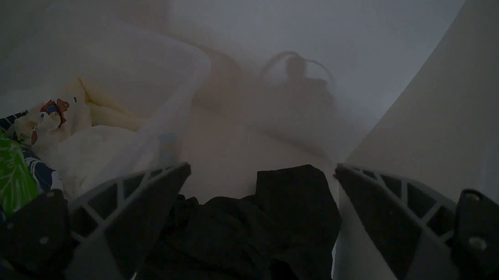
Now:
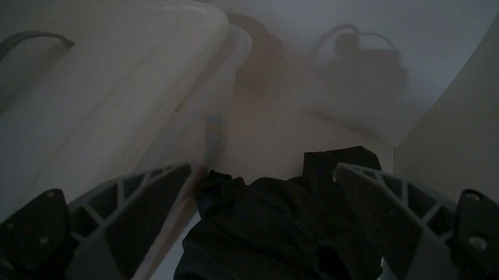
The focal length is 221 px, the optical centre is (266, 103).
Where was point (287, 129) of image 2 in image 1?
[240, 148]
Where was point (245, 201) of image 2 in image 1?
[199, 221]
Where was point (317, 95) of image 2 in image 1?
[270, 115]
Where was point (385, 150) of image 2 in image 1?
[331, 168]
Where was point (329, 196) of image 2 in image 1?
[281, 213]
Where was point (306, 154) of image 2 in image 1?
[258, 173]
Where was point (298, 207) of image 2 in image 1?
[252, 224]
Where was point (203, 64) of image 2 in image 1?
[163, 84]
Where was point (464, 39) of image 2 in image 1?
[401, 71]
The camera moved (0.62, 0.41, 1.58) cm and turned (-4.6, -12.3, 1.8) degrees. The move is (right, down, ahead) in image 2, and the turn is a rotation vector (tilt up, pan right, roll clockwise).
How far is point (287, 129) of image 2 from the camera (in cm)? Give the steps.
In image 1: (240, 148)
Lens distortion: small
Corrected for the turn = (240, 148) rotated by (4.6, 12.3, -1.8) degrees = (289, 130)
Parallax in x = 289 − 287 = 2 px, too small to triangulate
Depth by eye ≈ 48.2 cm
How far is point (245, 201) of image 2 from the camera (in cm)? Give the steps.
In image 1: (199, 221)
Lens distortion: too large to triangulate
Depth by eye ≈ 26.8 cm
